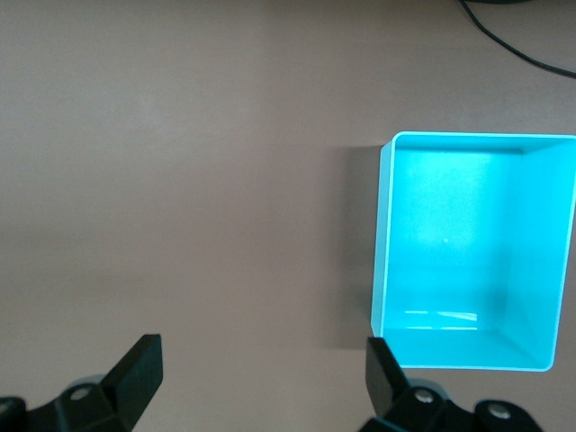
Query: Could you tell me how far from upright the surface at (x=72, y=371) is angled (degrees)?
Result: 90°
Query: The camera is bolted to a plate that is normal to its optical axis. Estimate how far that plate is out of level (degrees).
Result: 8°
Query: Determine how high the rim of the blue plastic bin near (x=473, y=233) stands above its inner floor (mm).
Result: 107 millimetres
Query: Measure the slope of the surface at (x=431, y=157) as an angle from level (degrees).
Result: 1°
